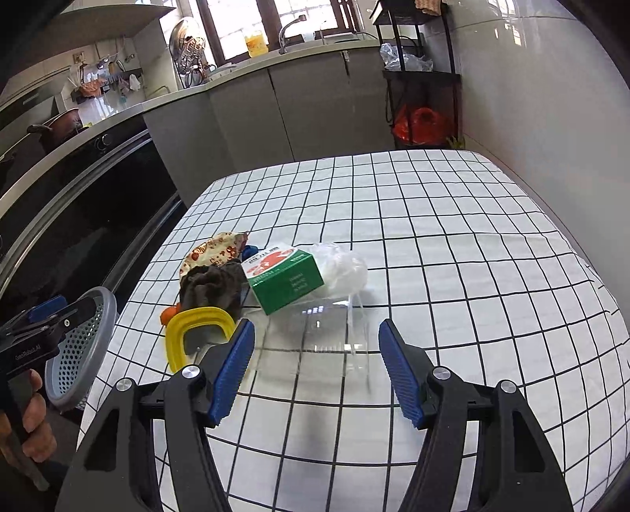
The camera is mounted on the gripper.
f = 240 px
**Question:** At which pixel can you see the green-and-white carton, and how far away, in meters?
**Answer:** <282, 277>, 0.172 m

**Question:** Compute the depth of the white plastic bag seen at <342, 270> in camera coordinates. (Unit: meters) Answer in a sentence.
**Answer:** The image puts the white plastic bag seen at <342, 270> at a depth of 0.193 m.

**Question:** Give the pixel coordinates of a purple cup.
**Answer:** The camera can't see the purple cup from here.

**Question:** Quick one: depth of the point at <321, 452>? (Unit: meters) Answer in a sentence.
**Answer:** From where the picture was taken, the point at <321, 452> is about 0.139 m away.

